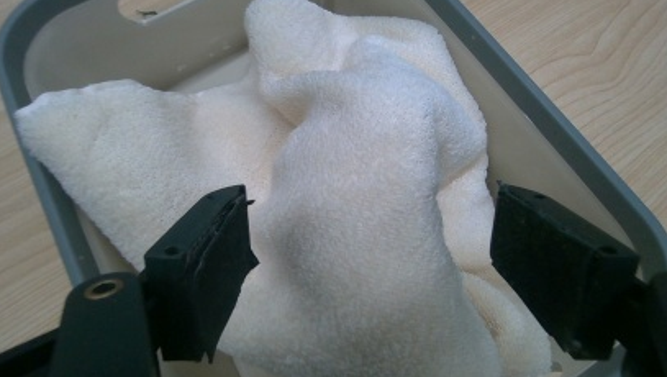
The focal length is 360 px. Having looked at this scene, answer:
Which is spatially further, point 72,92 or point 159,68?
point 159,68

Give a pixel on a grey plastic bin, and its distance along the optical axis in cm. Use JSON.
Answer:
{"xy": [562, 146], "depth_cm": 14.5}

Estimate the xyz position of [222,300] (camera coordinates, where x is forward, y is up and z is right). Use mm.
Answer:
(78, -25, -24)

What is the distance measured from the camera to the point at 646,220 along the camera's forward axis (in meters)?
0.13

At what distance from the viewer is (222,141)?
182 mm

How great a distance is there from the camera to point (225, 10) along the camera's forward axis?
8.81 inches

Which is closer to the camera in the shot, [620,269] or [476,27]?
[620,269]

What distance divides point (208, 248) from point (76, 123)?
4.07 inches

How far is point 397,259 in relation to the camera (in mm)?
106

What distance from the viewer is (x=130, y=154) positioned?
14.0 cm

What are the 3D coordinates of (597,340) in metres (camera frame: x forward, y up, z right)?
(0.069, -0.030, 0.052)

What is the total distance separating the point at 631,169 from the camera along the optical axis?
0.23m

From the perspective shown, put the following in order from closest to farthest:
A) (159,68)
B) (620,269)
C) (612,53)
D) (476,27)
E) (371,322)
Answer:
(620,269) → (371,322) → (476,27) → (159,68) → (612,53)

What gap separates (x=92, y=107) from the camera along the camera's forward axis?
0.466ft

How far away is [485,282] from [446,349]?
6.7cm

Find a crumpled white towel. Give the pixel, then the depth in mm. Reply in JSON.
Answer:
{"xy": [356, 138], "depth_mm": 120}

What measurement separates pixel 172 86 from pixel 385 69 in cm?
17.2

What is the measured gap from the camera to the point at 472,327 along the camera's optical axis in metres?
0.11

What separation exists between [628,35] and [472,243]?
0.22m
